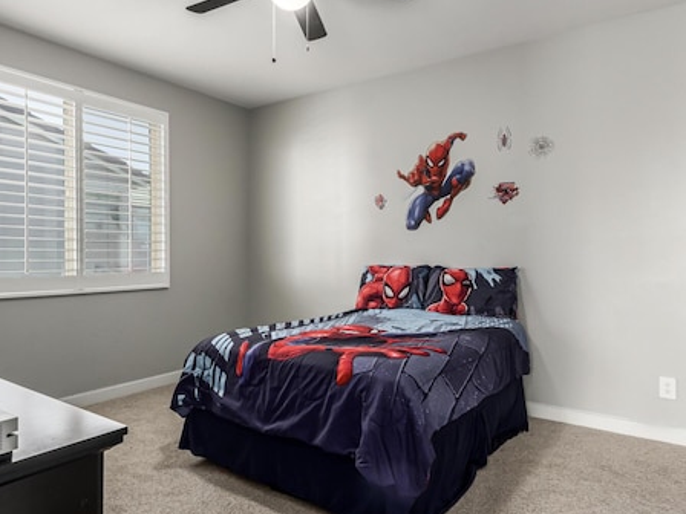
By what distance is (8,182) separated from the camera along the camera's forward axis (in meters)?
3.15

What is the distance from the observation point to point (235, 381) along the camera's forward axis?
2347mm

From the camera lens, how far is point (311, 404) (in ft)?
6.80

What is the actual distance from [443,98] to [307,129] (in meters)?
1.32

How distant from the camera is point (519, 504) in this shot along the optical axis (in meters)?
2.17

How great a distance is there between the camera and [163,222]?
4.11 meters

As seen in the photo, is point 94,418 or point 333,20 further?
point 333,20

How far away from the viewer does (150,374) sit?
4.02m

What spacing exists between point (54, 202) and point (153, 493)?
214cm

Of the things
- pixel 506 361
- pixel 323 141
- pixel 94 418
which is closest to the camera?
pixel 94 418

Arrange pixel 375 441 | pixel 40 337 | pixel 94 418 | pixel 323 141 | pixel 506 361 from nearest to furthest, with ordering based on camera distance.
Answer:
pixel 94 418 → pixel 375 441 → pixel 506 361 → pixel 40 337 → pixel 323 141

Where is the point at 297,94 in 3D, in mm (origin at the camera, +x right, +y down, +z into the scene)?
(-406, -1464, 4505)

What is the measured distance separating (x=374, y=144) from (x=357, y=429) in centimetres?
272

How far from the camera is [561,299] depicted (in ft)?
10.7

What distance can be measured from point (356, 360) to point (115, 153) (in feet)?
8.98

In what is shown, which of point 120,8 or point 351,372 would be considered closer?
point 351,372

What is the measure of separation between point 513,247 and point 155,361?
2920 millimetres

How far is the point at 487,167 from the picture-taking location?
3572mm

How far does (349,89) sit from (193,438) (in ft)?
9.91

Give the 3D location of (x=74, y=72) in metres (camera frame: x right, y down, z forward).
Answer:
(-1.88, -1.29, 3.50)

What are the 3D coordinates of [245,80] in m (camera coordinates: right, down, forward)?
(-0.80, -1.46, 4.13)

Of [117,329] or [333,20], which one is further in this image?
[117,329]

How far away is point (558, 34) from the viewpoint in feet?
10.8
